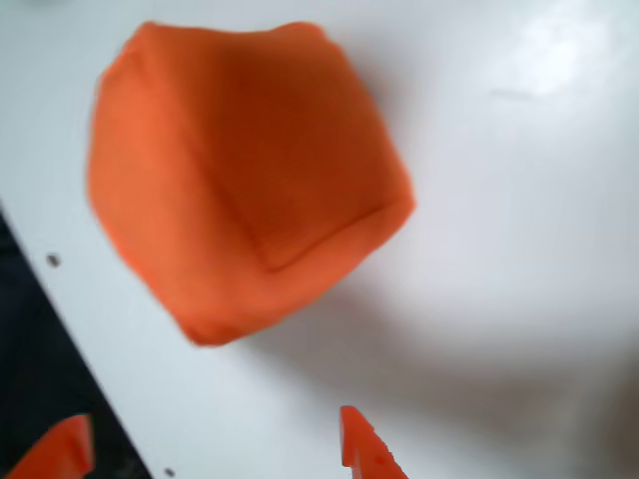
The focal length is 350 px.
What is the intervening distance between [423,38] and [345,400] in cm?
12.1

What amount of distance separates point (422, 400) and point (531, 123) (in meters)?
0.094

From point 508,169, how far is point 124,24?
0.114m

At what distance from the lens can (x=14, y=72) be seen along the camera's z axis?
4.79 inches

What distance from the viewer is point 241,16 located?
9.0 cm

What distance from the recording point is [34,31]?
0.112 metres

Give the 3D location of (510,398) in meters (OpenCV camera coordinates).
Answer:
(0.061, 0.049, 0.110)

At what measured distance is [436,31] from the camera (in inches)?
3.07

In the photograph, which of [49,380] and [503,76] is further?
[49,380]

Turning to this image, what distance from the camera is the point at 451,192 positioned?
0.092 meters

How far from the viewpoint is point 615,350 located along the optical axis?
0.305 feet

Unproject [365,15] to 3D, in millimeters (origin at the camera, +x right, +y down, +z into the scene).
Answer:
(11, -53, 81)

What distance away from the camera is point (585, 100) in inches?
2.90

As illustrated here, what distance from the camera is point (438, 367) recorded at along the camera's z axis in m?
0.115

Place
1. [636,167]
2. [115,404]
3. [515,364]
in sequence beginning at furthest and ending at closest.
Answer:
[115,404]
[515,364]
[636,167]

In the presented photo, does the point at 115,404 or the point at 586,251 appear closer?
the point at 586,251

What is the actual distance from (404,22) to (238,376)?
0.141 metres

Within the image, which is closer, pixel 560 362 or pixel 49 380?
pixel 560 362

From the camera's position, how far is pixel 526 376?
10.5 centimetres

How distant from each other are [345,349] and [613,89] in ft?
0.332

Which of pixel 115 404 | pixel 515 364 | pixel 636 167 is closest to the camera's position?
pixel 636 167

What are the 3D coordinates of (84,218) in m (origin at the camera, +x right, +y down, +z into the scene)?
(-0.094, -0.011, 0.140)

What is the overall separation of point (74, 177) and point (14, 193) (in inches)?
1.58
